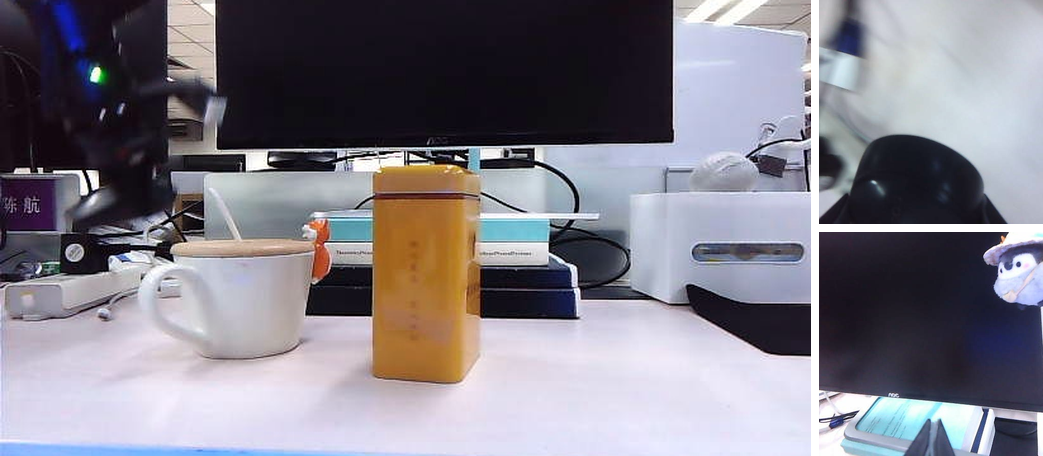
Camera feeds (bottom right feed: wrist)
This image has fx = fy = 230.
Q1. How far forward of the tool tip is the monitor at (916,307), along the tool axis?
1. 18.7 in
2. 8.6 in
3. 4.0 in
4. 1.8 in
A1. 2

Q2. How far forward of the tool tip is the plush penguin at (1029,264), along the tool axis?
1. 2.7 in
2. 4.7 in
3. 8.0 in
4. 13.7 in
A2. 2

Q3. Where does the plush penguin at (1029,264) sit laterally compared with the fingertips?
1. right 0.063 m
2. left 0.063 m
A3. 1

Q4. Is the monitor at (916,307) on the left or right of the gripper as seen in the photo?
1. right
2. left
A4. 2

